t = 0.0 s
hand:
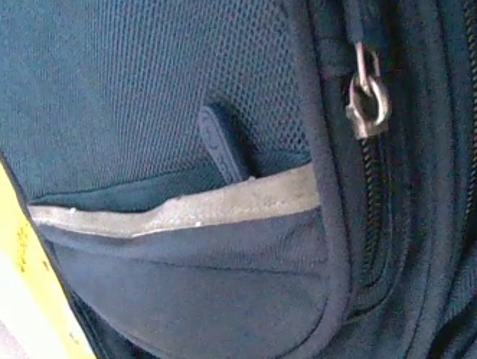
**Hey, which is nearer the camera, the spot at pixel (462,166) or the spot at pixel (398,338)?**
The spot at pixel (462,166).

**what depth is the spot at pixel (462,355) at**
0.120 meters.

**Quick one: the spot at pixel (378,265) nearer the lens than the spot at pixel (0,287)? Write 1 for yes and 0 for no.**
1

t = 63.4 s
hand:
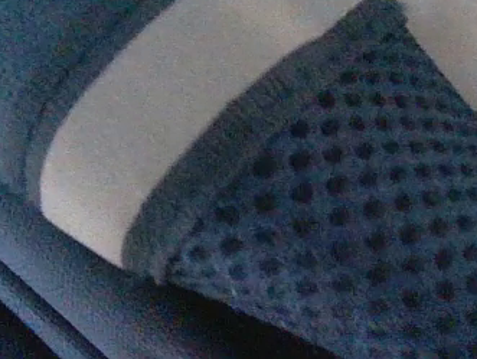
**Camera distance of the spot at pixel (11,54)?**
0.074 meters.

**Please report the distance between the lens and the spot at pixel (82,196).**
0.074 meters.

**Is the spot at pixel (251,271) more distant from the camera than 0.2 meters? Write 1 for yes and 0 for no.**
0

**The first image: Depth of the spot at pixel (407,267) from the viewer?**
0.120 meters.

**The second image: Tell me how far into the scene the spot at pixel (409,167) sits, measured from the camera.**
0.069 meters.

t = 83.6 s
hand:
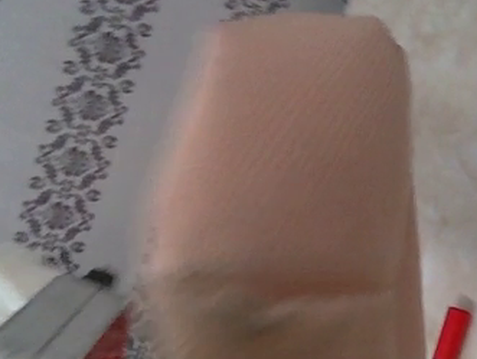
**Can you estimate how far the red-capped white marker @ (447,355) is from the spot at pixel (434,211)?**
0.111 meters.

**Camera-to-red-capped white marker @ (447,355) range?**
0.354 meters.

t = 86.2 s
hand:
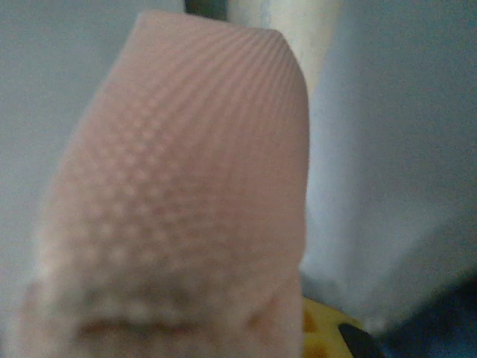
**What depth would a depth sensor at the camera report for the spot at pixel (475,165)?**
0.138 meters.

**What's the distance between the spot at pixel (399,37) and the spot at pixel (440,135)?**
0.056 meters.

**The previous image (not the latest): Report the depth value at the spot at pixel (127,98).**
0.606 meters.

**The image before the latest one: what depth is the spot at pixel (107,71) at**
0.592 meters.

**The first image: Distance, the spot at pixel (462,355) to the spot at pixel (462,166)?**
0.045 meters.

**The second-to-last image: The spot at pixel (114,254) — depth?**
0.641 meters.

